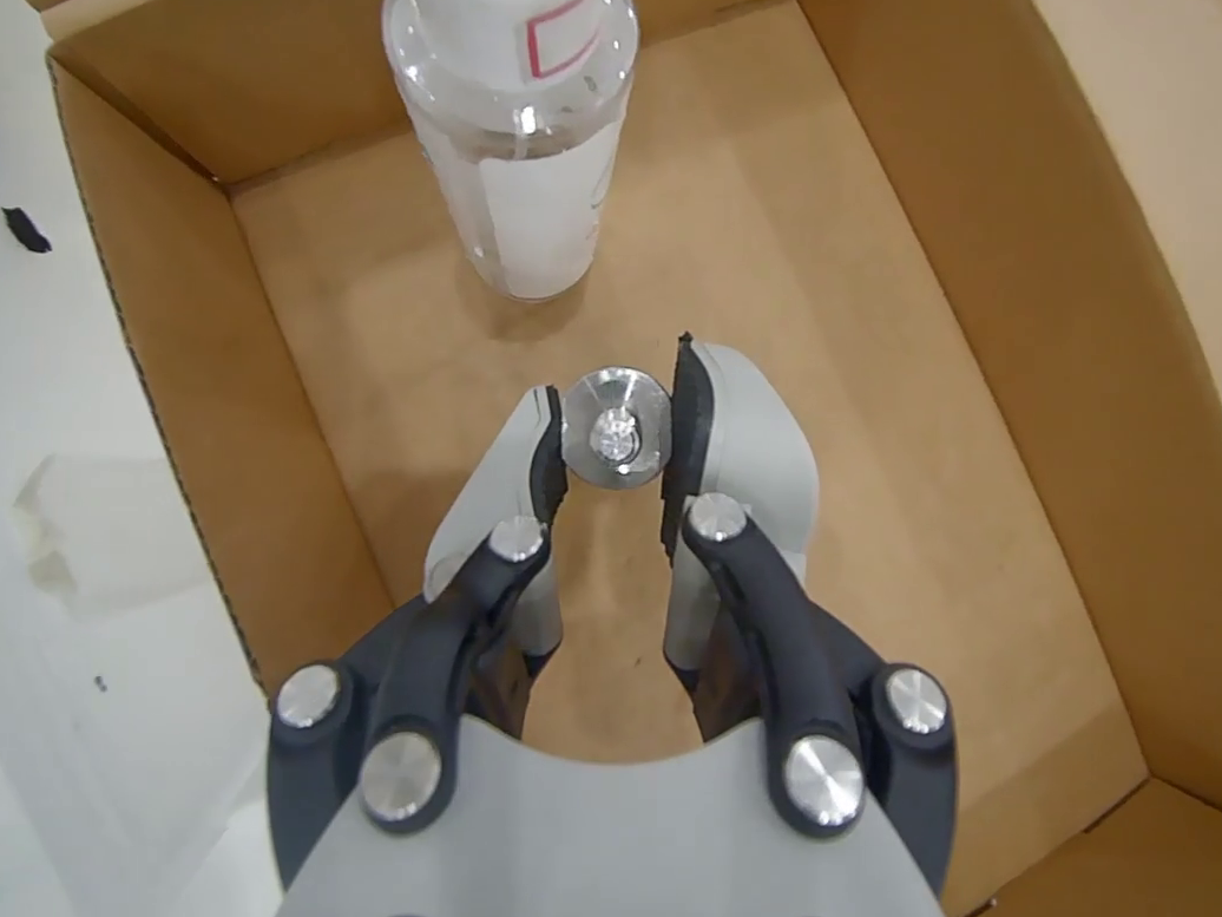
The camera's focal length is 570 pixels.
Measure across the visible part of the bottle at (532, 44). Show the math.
Actual size ≈ 3.8 cm
Edges: (386, 44), (636, 44)
Apparent size = 636 − 386 = 250 px
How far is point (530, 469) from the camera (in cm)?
10.3
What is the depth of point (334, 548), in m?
0.140
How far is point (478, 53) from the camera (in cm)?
7.4
